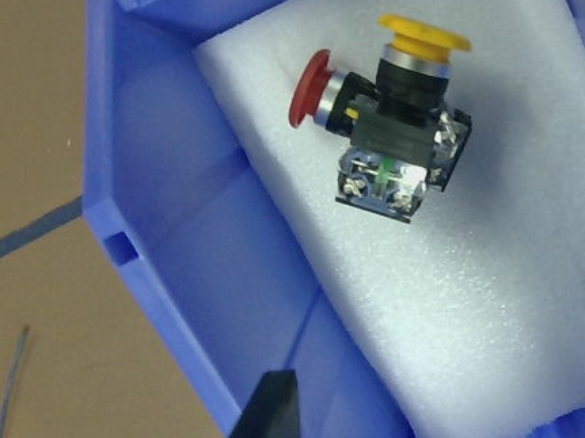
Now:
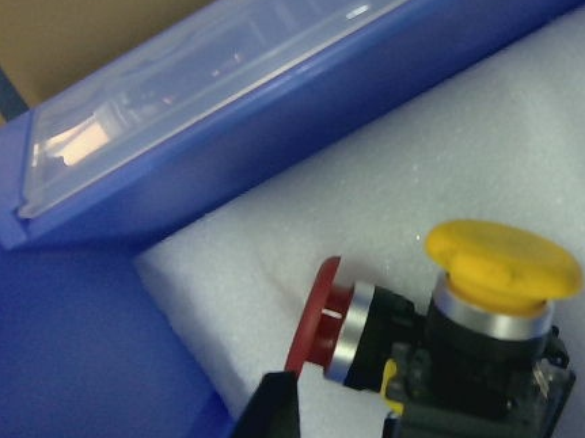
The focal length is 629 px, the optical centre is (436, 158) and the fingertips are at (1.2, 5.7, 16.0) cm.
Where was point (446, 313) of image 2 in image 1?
[386, 61]
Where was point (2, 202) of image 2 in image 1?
out of view
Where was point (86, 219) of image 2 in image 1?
[174, 1]
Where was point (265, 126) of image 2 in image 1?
out of view
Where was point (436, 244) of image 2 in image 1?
[381, 20]
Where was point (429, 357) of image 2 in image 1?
[378, 102]
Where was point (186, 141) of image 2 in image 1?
out of view
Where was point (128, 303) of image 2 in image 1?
[190, 78]
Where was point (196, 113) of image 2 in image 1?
out of view
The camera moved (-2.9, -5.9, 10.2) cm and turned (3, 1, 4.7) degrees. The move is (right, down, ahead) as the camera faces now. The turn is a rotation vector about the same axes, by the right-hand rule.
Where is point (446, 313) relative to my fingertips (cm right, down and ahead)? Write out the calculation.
In image 1: (386, 61)
Lens distortion: small
Without the rotation = (386, 61) rotated by (-3, -1, -4.7) degrees = (369, 99)
Disparity in y = 99 - 313 = -214 px
Pixels from centre = 99 - 158 = -59 px
Depth = (focal length × move down - pixels from centre × move ahead) / disparity = (629 × (-5.9) - (-59) × 10.2) / (-214) = (-3711.1 - (-601.8)) / (-214) = -3109.3 / (-214) = 14.5 cm
Right of the camera = (x - centre x) × depth / focal length = (446 - 436) × 14.5 / 629 = 0.2 cm
Down from the camera = (y - centre y) × depth / focal length = (313 - 158) × 14.5 / 629 = 3.6 cm
Offset = (right, down, depth) - fingertips = (0.2, 3.6, 14.5) - (1.2, 5.7, 16.0) = (-1.0, -2.1, -1.5) cm
If I closed now, would that point be between the fingertips? no
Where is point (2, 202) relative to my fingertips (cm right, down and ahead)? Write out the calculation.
In image 1: out of view, so can't triangulate
Depth ≈ 15.8 cm
Right of the camera = (x - centre x) × depth / focal length = (2 - 436) × 15.8 / 629 = -10.9 cm
Down from the camera = (y - centre y) × depth / focal length = (202 - 158) × 15.8 / 629 = 1.1 cm
Offset = (right, down, depth) - fingertips = (-10.9, 1.1, 15.8) - (1.2, 5.7, 16.0) = (-12.1, -4.6, -0.2) cm
If I closed now, would that point be between the fingertips? no
